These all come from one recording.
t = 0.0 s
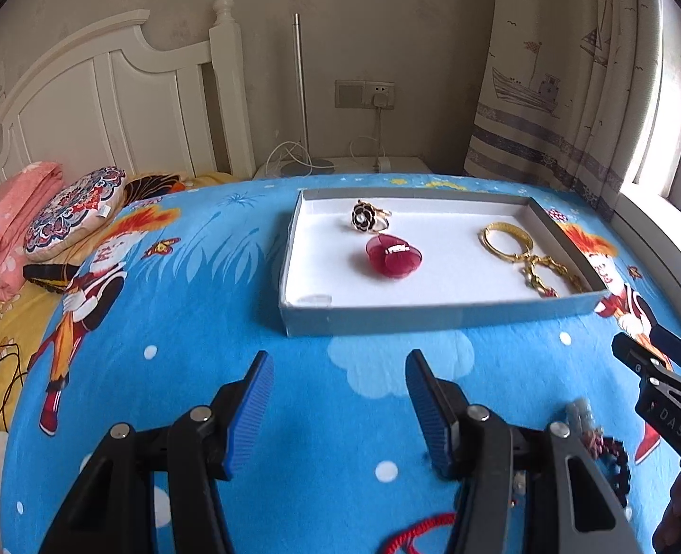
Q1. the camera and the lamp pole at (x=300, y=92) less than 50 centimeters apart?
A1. No

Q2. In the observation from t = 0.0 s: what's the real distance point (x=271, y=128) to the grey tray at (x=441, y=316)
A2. 81.7 centimeters

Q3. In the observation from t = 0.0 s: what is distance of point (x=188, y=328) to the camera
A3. 20.8 centimeters

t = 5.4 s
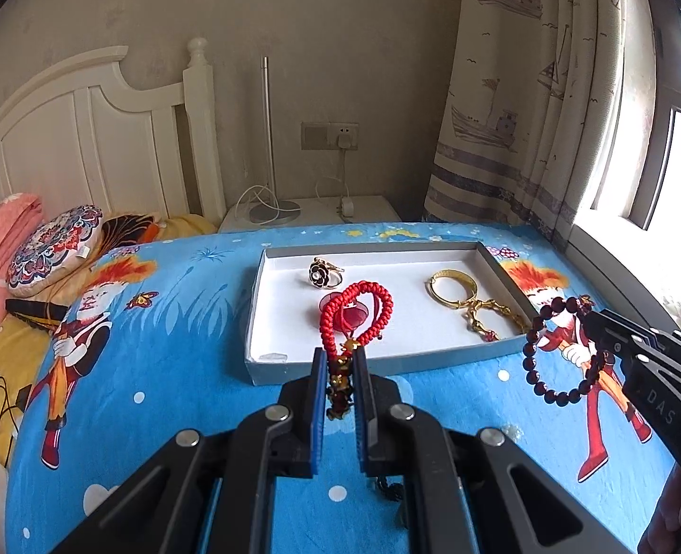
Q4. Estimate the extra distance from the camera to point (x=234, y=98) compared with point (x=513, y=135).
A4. 16.5 centimeters

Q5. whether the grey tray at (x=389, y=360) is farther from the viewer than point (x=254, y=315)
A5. No

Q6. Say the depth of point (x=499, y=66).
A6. 45.6 centimeters

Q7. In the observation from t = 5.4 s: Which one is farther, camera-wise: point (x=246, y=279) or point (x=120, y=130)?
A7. Point (x=120, y=130)

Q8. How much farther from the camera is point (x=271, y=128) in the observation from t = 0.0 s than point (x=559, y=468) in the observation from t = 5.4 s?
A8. 64.0 centimeters

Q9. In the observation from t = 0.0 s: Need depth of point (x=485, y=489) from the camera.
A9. 4.5 centimeters

